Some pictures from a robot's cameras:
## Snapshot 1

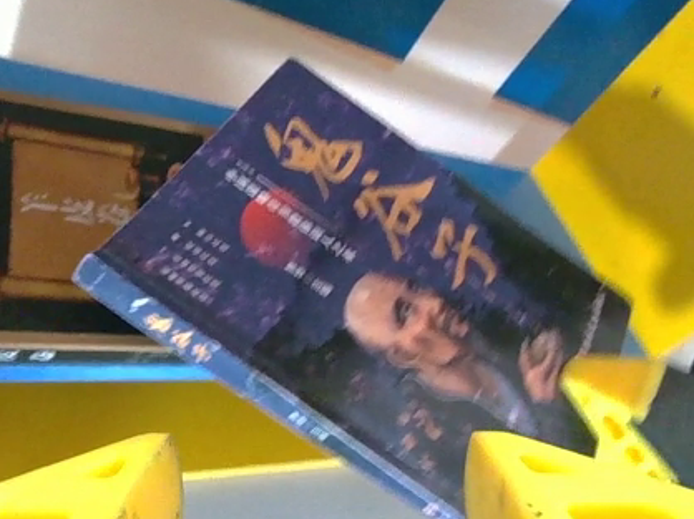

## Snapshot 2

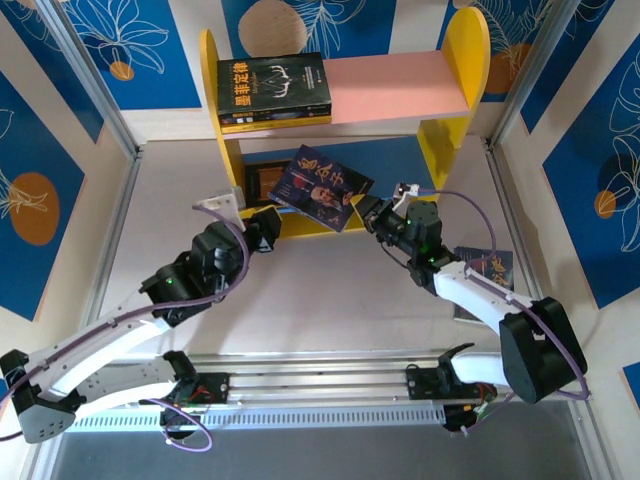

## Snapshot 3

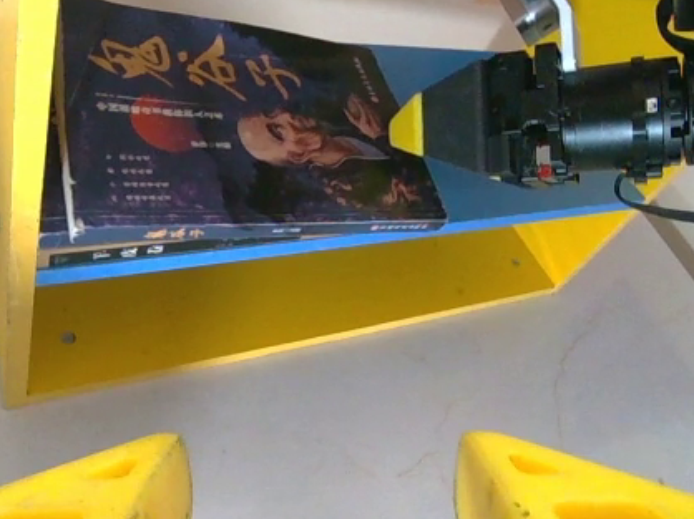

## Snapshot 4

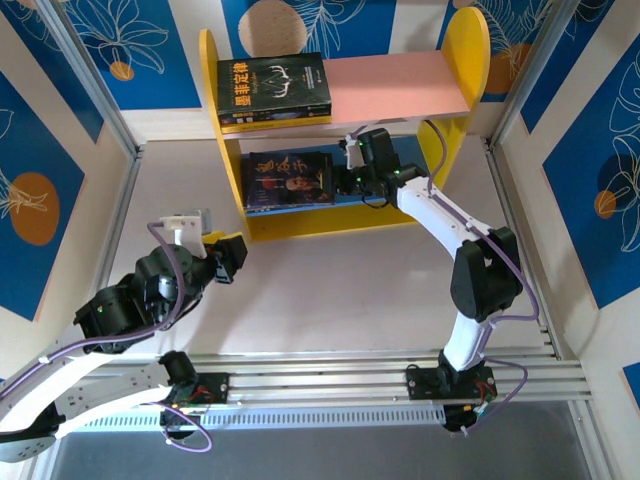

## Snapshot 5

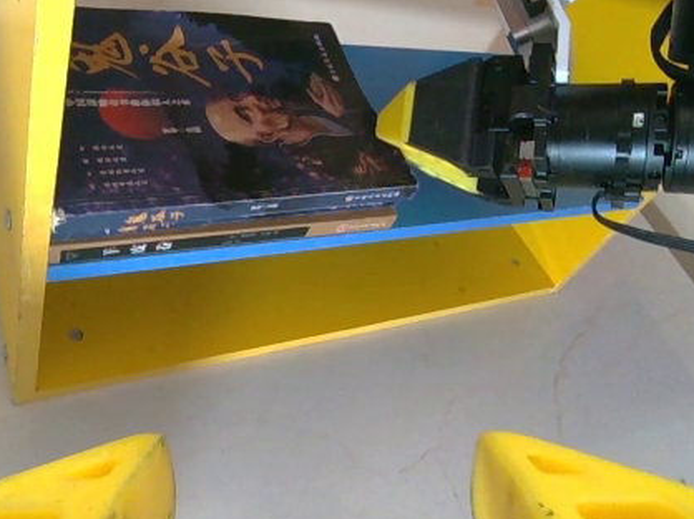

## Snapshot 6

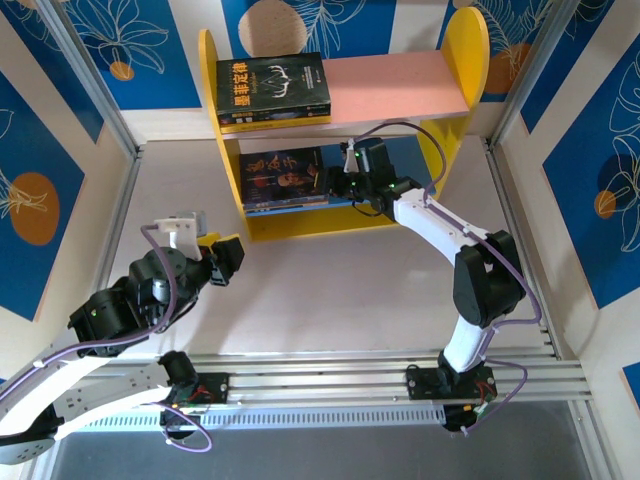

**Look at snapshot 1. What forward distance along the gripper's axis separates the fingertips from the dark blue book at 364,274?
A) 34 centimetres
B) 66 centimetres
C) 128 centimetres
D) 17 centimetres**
D

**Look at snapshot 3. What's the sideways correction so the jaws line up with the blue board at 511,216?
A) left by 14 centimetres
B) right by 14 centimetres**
B

